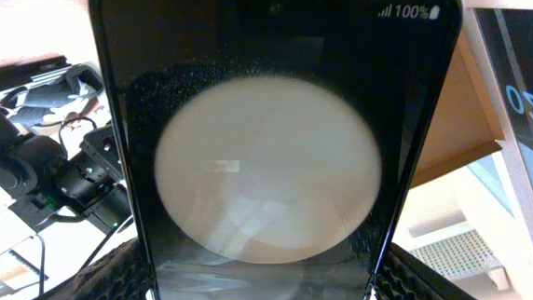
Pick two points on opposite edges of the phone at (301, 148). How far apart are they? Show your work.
Physical size ≈ 7.4 cm
Edges: (119, 148), (420, 148)
Size in the image = 420 - 119 = 301 px
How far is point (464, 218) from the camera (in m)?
2.308
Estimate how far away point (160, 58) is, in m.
0.065
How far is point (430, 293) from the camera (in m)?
0.068
